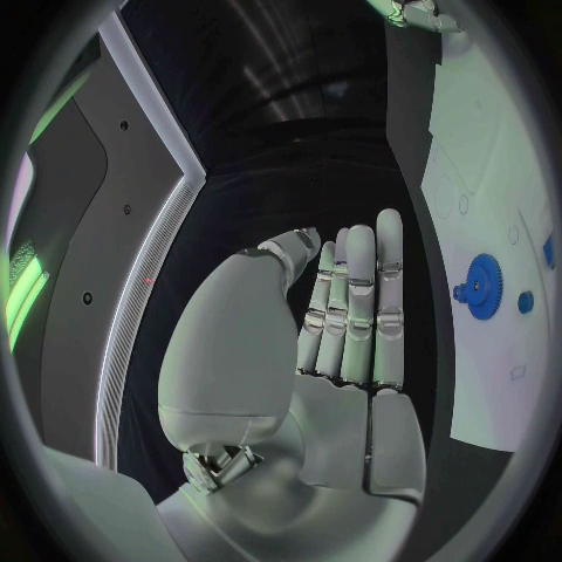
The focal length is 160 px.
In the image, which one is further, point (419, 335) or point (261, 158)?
point (261, 158)

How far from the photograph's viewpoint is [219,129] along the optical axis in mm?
1087

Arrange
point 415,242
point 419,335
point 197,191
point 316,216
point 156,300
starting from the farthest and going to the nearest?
1. point 197,191
2. point 156,300
3. point 316,216
4. point 415,242
5. point 419,335

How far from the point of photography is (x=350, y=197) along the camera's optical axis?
2.377 ft

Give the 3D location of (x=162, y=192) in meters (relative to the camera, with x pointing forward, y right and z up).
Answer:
(1.093, -1.084, 0.643)

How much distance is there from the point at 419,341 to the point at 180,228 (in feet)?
5.52

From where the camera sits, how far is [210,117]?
3.334 feet

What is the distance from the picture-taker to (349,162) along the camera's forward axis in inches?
31.41

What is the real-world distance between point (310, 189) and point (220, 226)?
61.1 centimetres

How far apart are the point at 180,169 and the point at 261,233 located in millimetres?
1159

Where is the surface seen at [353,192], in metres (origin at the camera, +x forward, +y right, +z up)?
(0.727, 0.362, 0.371)

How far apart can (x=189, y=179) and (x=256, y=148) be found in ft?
2.38

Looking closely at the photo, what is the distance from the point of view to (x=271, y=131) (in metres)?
1.04

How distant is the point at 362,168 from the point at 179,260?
1.34m

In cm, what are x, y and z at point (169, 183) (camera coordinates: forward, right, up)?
(113.7, -105.4, 73.2)

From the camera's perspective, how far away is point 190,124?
3.516 feet

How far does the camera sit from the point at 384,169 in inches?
27.58

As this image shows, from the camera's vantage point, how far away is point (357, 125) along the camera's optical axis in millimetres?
829

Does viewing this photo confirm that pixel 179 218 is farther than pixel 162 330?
Yes

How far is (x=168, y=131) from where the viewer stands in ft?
3.31

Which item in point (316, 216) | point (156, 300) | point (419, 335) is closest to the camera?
point (419, 335)

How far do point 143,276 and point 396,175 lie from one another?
183.6cm

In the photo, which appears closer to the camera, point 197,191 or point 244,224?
point 244,224
